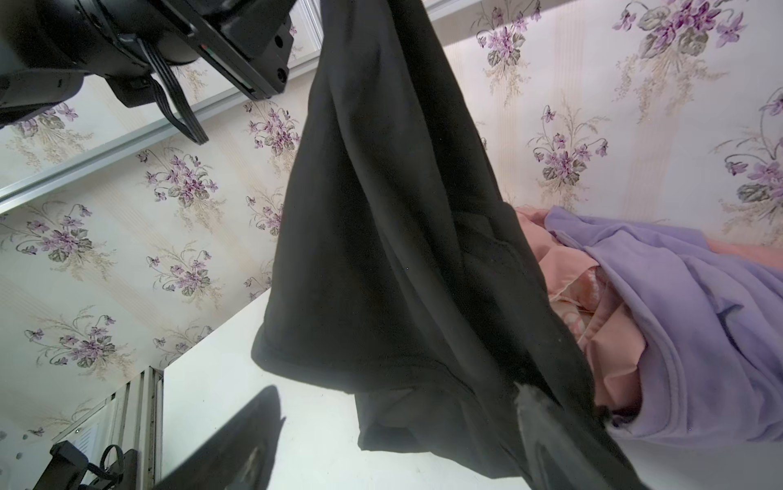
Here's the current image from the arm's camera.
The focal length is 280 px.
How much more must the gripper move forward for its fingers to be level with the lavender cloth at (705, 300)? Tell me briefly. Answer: 14.2cm or so.
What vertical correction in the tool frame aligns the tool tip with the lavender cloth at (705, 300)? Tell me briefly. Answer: Go 7.3cm down.
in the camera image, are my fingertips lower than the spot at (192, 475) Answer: No.
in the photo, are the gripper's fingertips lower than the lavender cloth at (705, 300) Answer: Yes.
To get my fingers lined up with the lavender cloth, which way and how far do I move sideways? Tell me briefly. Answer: About 29.2cm right.
